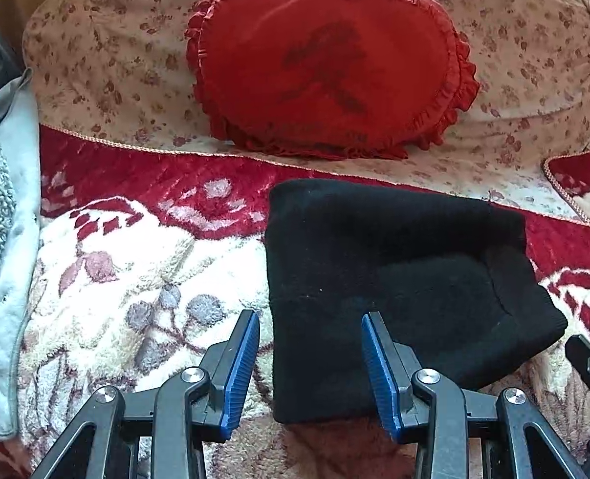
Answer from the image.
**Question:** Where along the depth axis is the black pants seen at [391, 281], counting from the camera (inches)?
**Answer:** 6.8 inches

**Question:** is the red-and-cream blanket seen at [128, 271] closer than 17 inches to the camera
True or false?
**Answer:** true

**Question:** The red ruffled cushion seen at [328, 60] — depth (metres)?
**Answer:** 0.336 metres

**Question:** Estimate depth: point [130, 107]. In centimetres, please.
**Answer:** 45.5 centimetres

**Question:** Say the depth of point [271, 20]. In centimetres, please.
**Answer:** 31.1 centimetres

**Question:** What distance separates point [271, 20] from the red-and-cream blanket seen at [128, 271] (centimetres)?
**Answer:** 33.5 centimetres

